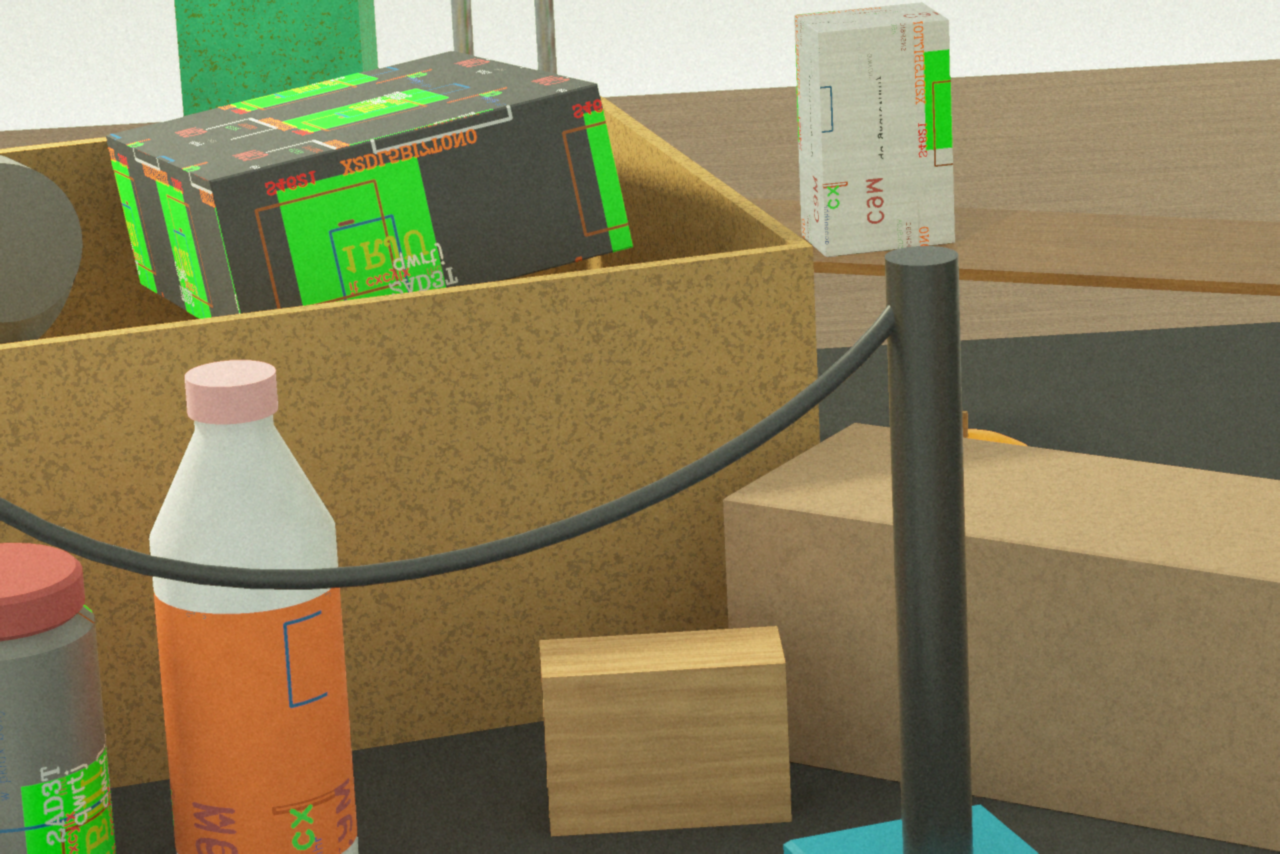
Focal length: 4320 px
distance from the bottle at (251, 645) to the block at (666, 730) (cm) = 16
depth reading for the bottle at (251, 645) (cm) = 143
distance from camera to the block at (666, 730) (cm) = 150
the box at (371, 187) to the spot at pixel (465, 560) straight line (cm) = 29
